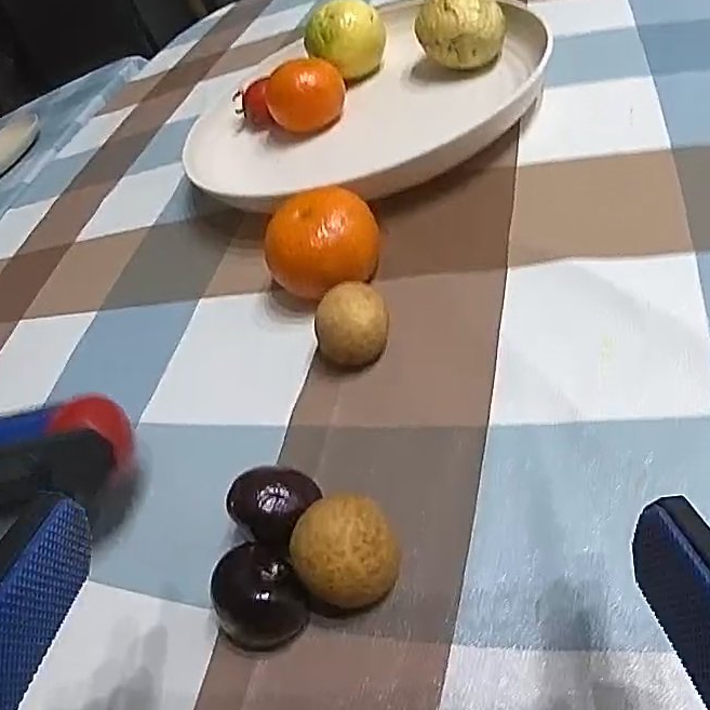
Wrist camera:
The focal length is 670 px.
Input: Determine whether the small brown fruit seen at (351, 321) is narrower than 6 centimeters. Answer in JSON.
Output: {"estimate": true}
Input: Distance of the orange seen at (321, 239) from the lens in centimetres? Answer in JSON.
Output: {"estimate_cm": 22.6}
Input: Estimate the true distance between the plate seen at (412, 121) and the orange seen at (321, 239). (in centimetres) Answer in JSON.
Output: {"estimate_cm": 11.8}
